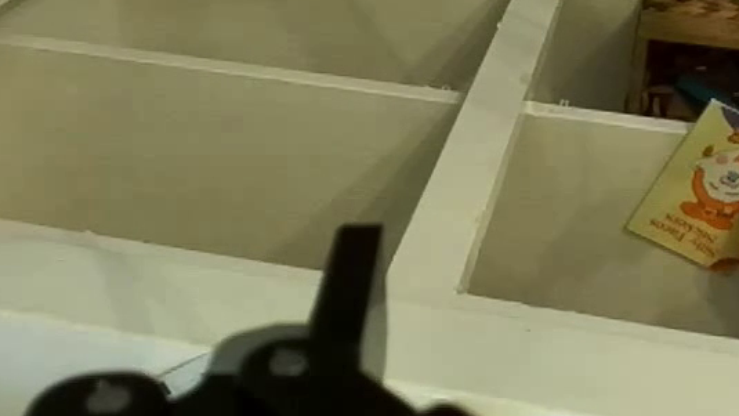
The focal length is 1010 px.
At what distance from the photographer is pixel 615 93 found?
45.43 inches

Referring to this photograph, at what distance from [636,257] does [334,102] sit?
0.285 metres

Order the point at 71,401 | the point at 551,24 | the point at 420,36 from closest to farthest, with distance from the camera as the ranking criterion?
the point at 71,401
the point at 551,24
the point at 420,36

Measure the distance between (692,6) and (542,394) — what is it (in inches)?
29.07

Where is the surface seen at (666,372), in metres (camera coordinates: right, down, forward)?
(0.146, 0.081, 0.492)

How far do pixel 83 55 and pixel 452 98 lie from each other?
1.020 ft

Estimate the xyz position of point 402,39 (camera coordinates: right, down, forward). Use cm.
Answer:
(3.7, -18.2, 108.6)

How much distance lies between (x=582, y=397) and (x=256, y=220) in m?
0.463

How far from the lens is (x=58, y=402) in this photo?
112 millimetres

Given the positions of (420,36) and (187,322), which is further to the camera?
(420,36)

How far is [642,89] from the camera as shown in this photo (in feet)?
3.572

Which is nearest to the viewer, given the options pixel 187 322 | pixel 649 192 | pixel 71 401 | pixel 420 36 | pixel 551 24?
pixel 71 401

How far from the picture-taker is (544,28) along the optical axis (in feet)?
2.957

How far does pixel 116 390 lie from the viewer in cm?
11.3

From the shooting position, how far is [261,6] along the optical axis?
111.4 centimetres

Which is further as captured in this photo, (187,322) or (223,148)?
(223,148)

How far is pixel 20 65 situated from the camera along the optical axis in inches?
34.78

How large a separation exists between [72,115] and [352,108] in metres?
0.252

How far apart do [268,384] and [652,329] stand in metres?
0.434

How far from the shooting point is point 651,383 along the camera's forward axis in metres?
0.485

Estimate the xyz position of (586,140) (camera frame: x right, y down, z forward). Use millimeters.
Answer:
(176, -55, 807)

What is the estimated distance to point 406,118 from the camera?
0.805 m
